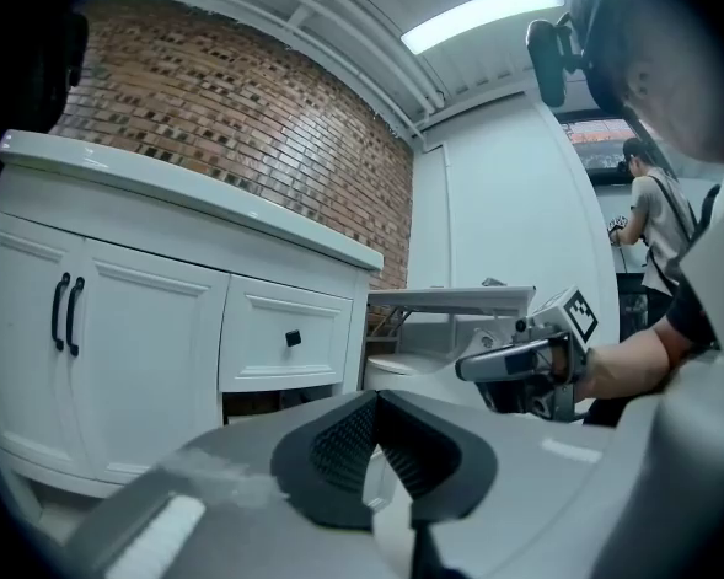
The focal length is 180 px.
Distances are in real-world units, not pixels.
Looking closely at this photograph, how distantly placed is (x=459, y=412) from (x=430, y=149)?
207.5 centimetres

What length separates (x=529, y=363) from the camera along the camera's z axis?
14.4 cm

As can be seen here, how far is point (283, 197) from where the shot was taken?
813 mm

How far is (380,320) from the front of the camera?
1.151 m

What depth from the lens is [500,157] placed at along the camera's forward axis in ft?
3.340

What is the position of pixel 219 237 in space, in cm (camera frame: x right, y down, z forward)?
(-26.1, -9.6, 28.9)

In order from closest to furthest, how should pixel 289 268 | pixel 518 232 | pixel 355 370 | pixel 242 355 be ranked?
1. pixel 242 355
2. pixel 289 268
3. pixel 355 370
4. pixel 518 232

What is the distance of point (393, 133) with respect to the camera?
1443 millimetres

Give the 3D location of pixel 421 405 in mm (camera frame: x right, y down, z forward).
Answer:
(30, 60, 84)

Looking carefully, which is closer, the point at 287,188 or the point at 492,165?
the point at 287,188

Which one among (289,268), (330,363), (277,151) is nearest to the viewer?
(289,268)

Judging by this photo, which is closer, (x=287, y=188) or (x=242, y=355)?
(x=242, y=355)

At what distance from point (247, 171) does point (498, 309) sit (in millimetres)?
1232

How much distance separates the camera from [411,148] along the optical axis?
160.8 centimetres

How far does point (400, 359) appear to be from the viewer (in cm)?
83.6

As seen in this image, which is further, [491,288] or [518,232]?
[518,232]

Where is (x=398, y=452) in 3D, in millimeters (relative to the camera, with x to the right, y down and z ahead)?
(18, 84, 75)

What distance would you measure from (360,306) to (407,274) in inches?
39.52

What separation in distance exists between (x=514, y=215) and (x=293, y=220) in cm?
128.6

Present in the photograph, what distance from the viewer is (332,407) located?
0.081 m

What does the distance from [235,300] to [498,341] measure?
0.818 m

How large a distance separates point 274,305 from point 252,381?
0.160 meters

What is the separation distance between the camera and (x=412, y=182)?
61.28 inches
